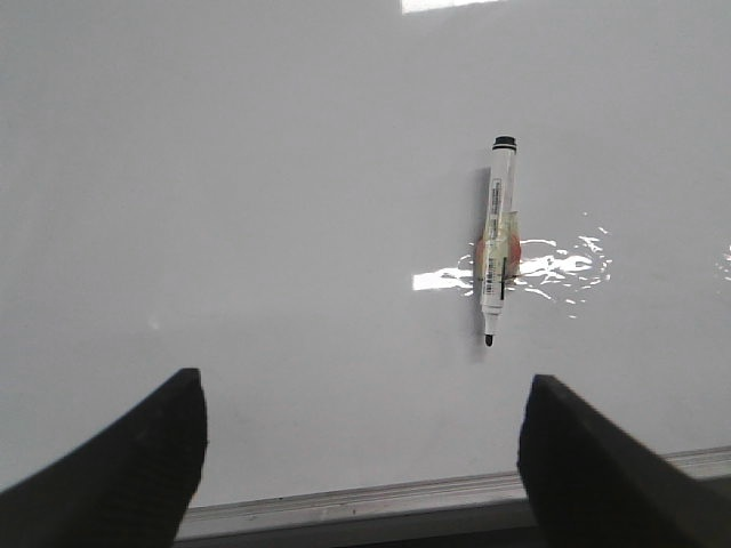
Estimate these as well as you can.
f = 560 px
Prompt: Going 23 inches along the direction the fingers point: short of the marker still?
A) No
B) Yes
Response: A

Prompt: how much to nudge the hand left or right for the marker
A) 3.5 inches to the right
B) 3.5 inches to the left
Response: A

